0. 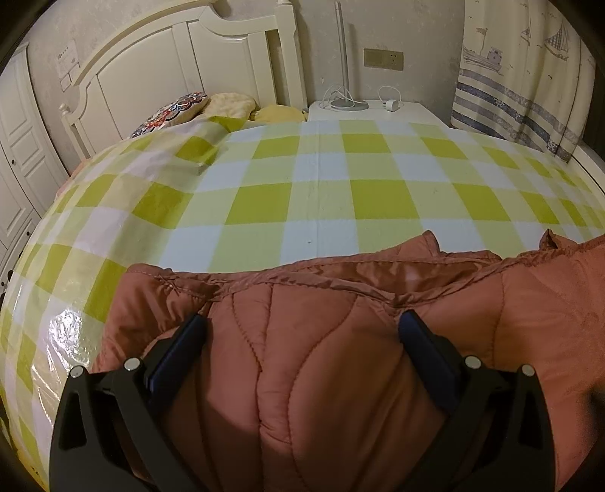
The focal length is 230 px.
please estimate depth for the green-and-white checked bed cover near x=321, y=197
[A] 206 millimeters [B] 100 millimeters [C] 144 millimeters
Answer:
[A] 206 millimeters
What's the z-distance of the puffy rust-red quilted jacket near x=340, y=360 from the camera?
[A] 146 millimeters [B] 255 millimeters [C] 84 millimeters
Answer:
[C] 84 millimeters
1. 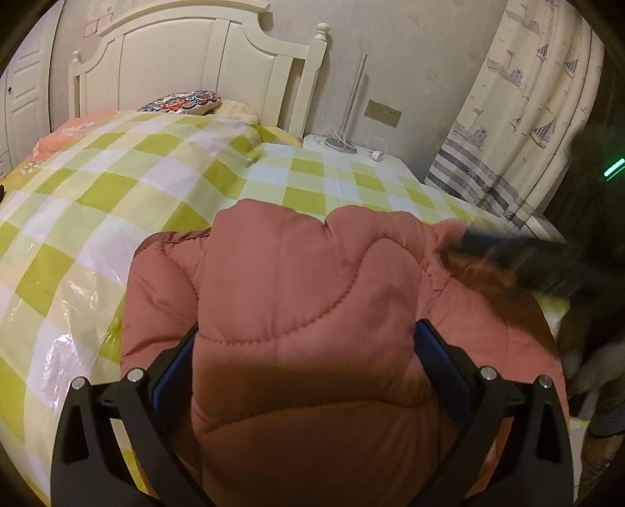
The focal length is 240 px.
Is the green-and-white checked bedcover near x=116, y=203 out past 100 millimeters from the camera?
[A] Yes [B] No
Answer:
[A] Yes
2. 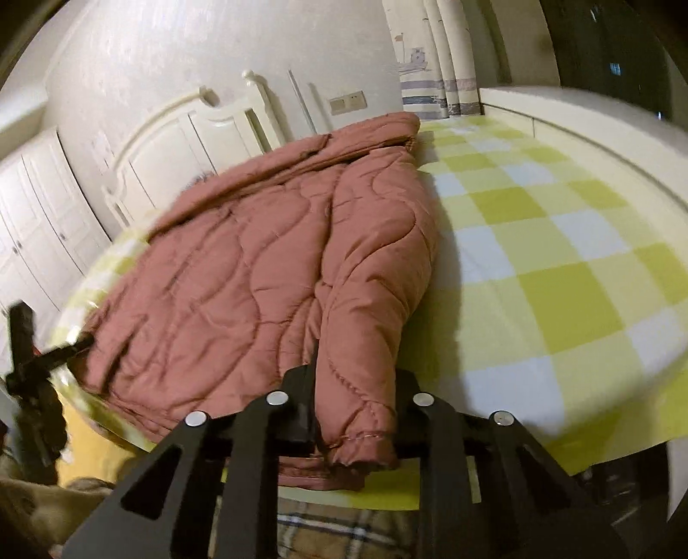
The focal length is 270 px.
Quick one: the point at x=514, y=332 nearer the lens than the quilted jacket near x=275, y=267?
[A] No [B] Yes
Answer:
[B] Yes
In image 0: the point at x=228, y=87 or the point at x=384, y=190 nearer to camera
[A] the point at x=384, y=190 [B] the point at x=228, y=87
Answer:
[A] the point at x=384, y=190
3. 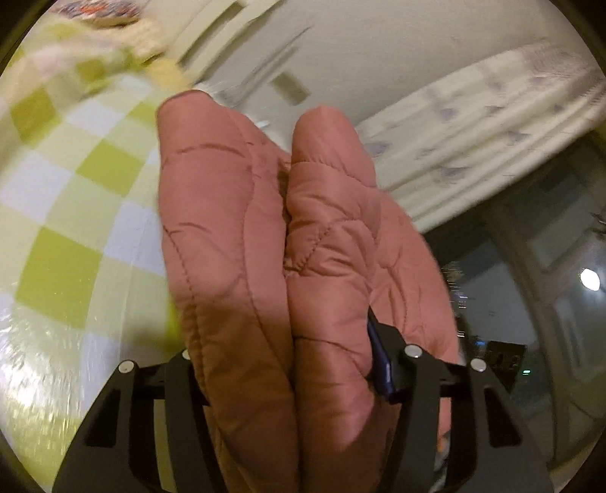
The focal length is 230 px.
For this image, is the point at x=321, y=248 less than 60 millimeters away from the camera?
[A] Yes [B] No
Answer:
[B] No
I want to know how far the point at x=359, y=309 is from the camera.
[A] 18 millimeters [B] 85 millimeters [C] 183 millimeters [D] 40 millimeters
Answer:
[B] 85 millimeters
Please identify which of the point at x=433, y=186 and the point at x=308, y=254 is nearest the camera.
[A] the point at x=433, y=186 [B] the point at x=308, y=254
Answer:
[B] the point at x=308, y=254
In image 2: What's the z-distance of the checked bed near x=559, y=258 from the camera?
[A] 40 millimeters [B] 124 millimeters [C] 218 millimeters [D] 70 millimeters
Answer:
[B] 124 millimeters
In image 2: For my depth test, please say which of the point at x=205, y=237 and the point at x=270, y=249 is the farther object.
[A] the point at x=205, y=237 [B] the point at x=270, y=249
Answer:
[A] the point at x=205, y=237
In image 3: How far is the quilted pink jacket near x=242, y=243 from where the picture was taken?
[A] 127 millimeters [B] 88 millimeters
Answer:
[B] 88 millimeters
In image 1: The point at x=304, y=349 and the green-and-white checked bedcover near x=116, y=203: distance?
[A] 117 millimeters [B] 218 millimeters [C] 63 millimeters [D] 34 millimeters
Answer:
[B] 218 millimeters
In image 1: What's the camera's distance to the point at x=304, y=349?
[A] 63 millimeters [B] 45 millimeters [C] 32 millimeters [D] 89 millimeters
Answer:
[D] 89 millimeters
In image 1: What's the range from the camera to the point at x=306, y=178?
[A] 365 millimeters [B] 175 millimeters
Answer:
[A] 365 millimeters
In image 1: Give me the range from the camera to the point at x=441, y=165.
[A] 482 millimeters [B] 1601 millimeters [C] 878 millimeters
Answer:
[C] 878 millimeters
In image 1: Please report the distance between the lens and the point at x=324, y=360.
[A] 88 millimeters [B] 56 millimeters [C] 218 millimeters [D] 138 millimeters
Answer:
[A] 88 millimeters
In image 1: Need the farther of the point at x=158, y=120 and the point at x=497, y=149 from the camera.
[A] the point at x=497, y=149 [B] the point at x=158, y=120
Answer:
[A] the point at x=497, y=149
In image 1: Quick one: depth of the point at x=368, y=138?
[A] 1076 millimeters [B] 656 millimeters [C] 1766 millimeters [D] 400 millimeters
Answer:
[A] 1076 millimeters
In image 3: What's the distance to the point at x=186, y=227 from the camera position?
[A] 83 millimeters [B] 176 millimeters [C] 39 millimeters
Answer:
[A] 83 millimeters
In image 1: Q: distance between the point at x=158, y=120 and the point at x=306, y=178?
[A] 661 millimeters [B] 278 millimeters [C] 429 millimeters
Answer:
[B] 278 millimeters
